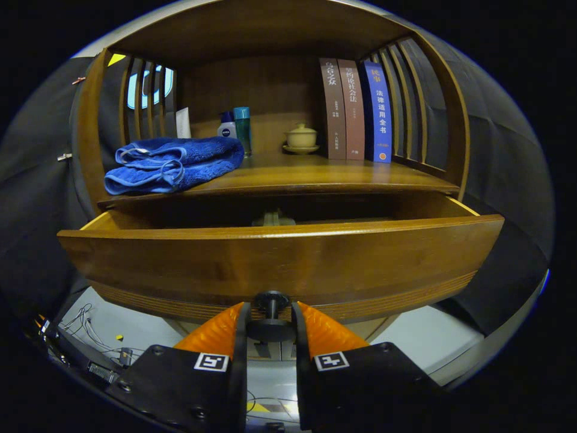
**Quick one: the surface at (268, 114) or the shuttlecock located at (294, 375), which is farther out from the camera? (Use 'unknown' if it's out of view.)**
unknown

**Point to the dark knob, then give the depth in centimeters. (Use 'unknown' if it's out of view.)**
(270, 328), 10.2 cm

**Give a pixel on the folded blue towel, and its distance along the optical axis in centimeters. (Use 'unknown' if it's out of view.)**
(172, 163), 18.7 cm

